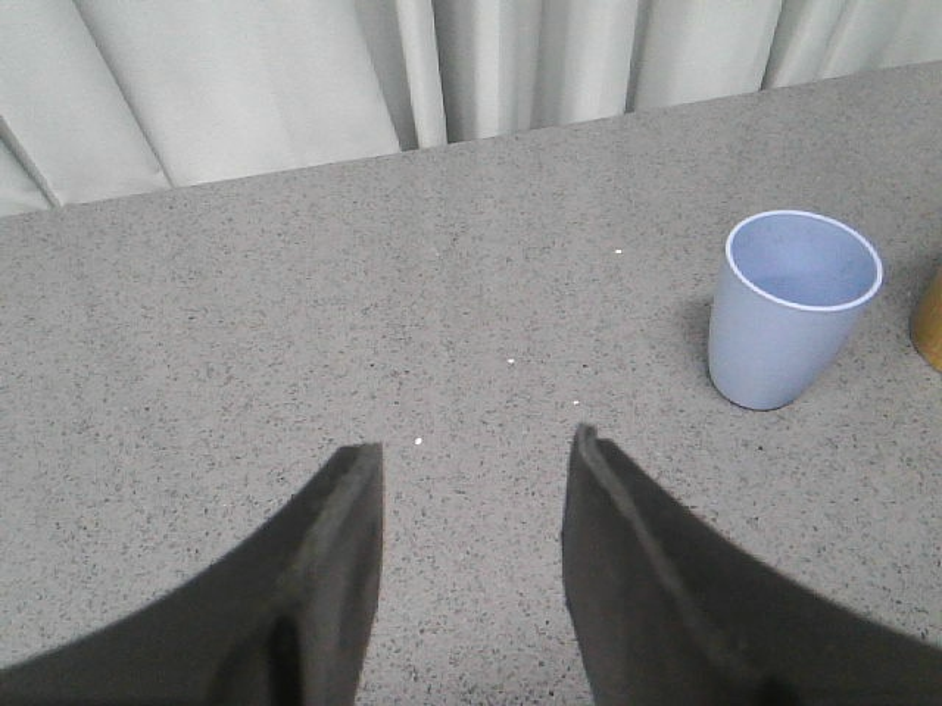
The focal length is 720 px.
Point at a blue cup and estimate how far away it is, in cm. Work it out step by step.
Location: (799, 278)
Edges: (720, 391), (831, 220)
Size in the image = sqrt((831 - 720)^2 + (391 - 220)^2) = 204 px
Actual size: about 11.7 cm
Distance from the camera = focal length * actual size / size in the image = 720 * 11.7 / 204 = 41.3 cm
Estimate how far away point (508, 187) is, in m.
0.606
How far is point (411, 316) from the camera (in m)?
0.510
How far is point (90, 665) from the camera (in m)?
0.060
